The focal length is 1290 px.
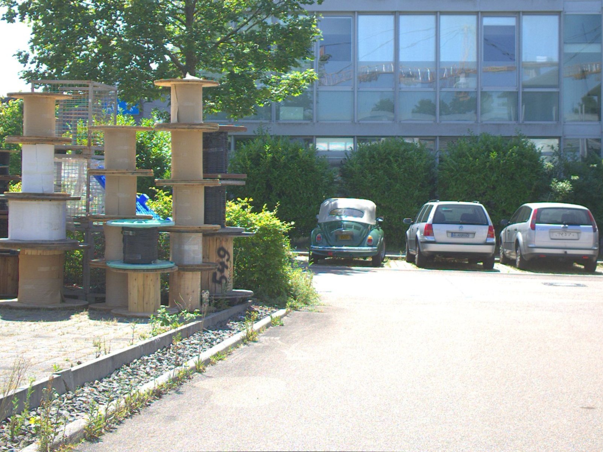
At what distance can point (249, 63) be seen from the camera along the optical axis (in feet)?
105

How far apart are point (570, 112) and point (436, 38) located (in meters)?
4.45

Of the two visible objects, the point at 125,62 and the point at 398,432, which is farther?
the point at 125,62

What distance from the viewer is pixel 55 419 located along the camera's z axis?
7.42 meters

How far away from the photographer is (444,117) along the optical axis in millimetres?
37949

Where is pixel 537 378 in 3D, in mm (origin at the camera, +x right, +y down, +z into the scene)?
(2070, 1330, 11375)

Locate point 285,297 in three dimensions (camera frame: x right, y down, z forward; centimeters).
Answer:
(-23, 100, 1806)

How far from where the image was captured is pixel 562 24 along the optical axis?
37.9 meters

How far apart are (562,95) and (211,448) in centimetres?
3115

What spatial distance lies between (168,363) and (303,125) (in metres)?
26.6

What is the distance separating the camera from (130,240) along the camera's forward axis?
51.8 ft

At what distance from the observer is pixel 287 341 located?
1424cm

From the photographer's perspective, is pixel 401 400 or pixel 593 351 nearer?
pixel 401 400

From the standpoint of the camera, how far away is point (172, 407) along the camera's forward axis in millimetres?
9738

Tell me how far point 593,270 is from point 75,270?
15822 mm

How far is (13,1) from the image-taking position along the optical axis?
96.7 ft

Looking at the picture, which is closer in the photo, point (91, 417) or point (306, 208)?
point (91, 417)

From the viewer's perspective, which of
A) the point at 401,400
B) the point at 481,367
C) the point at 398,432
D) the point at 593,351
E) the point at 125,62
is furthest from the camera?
the point at 125,62

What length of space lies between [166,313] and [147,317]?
30 centimetres

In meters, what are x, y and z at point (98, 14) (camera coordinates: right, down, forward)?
(-4.29, -4.44, 27.29)

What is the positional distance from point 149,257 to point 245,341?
2029 mm

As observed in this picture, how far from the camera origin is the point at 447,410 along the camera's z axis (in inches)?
382

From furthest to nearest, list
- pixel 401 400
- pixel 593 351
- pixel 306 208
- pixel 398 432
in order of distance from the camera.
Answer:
1. pixel 306 208
2. pixel 593 351
3. pixel 401 400
4. pixel 398 432
